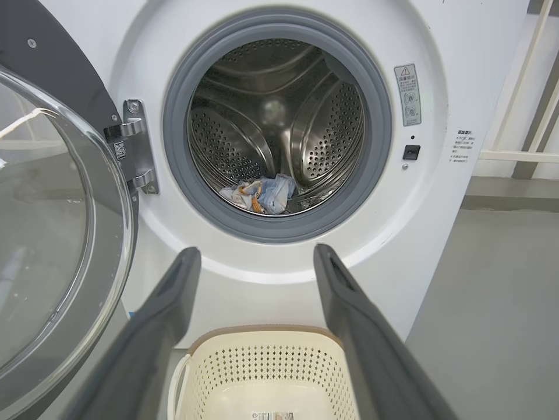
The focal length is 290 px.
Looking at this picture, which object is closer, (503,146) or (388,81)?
(388,81)

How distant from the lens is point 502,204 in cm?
129.5

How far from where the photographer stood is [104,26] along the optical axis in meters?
0.307

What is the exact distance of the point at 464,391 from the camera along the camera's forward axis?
574mm

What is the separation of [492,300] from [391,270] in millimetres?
512

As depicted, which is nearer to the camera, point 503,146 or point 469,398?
point 469,398

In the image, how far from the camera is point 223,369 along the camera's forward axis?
1.787 ft

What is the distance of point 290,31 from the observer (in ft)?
1.093

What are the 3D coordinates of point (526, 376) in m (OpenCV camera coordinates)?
(0.521, 0.351, 0.603)

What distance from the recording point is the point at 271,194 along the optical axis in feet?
1.853

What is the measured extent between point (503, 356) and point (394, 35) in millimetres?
717

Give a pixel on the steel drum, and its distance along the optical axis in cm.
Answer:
[243, 146], 74.4 cm

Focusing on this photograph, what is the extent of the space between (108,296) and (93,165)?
12.9cm

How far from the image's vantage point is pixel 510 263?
953 mm

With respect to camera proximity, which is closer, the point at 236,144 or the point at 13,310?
the point at 13,310

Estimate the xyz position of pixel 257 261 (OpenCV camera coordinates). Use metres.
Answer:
(-0.040, 0.093, 0.510)

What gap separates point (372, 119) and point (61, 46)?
0.368 m

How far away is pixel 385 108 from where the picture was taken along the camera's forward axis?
387mm

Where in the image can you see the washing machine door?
(10, 234)
